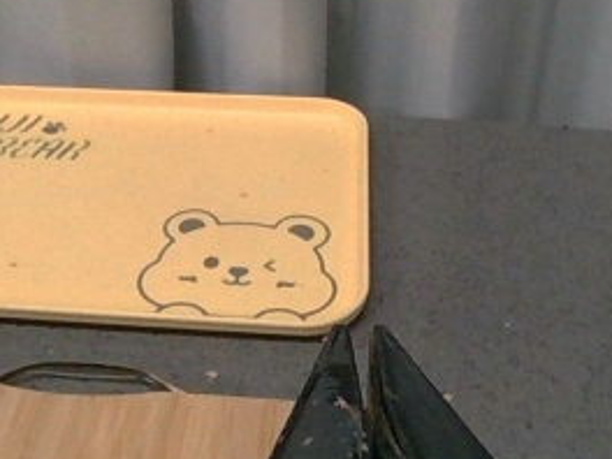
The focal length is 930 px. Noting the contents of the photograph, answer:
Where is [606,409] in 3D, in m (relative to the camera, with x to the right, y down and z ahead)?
(0.137, 0.082, 0.441)

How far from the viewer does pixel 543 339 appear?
0.476 metres

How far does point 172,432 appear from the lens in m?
0.399

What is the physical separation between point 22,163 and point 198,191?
0.121m

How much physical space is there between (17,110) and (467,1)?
1.056 feet

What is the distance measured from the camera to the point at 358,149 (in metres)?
0.604

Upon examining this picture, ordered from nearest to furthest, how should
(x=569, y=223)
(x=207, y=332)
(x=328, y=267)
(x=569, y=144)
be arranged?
(x=207, y=332)
(x=328, y=267)
(x=569, y=223)
(x=569, y=144)

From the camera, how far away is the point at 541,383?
0.451m

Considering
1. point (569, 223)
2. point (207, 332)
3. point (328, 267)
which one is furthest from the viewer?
point (569, 223)

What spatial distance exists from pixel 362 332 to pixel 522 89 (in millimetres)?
289

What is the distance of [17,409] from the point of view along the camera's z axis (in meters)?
0.405

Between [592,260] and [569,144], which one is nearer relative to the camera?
[592,260]

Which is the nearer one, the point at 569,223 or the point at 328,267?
the point at 328,267

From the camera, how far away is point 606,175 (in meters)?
0.603

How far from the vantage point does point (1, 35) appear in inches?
25.32

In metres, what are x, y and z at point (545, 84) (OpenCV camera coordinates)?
(0.174, -0.106, 0.675)

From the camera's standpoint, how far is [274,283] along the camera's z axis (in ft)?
1.639

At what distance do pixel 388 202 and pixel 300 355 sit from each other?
143 millimetres

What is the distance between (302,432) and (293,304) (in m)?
0.405

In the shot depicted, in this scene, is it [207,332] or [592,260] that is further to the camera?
[592,260]

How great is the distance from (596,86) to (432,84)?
0.376 ft

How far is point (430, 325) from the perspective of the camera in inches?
18.96

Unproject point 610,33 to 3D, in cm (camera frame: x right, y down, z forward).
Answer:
(20.6, -13.3, 62.5)
